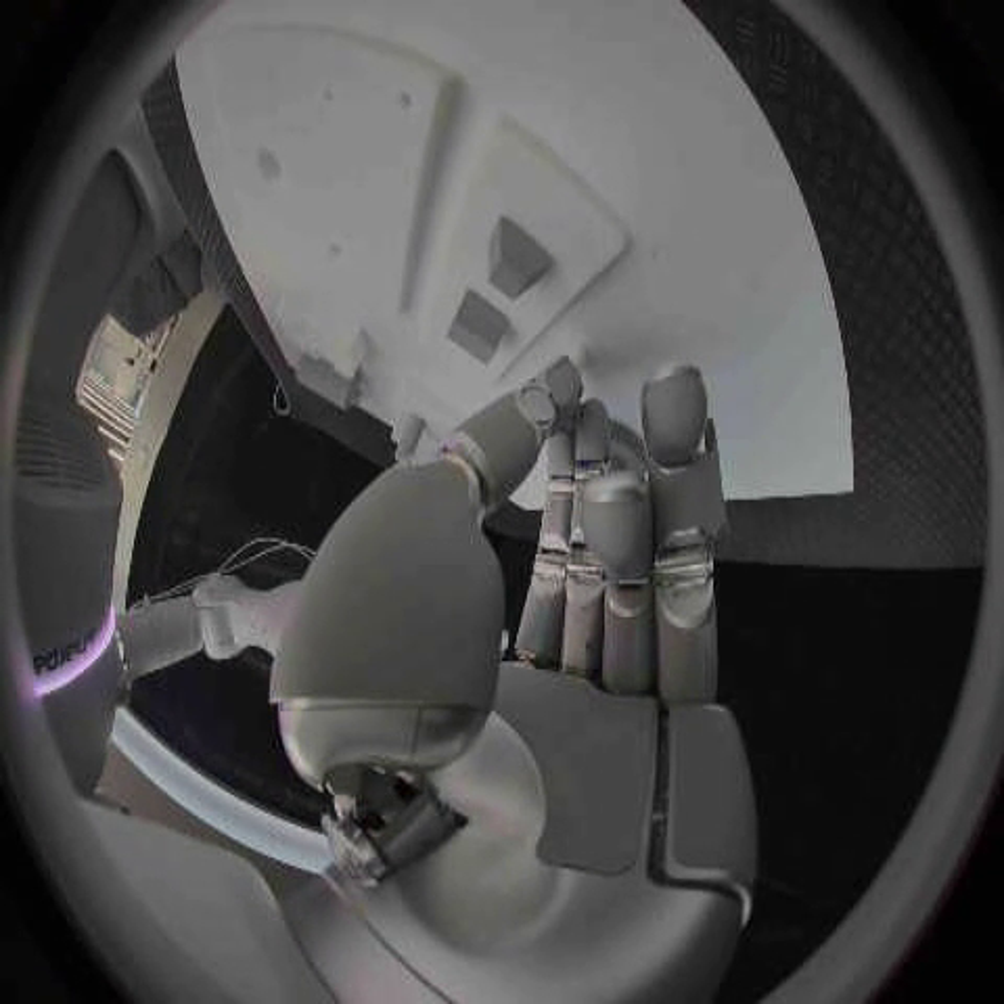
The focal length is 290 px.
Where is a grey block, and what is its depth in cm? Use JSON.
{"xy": [480, 325], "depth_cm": 11.0}
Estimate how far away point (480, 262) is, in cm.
9.5
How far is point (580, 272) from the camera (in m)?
0.086
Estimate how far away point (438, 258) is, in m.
0.111
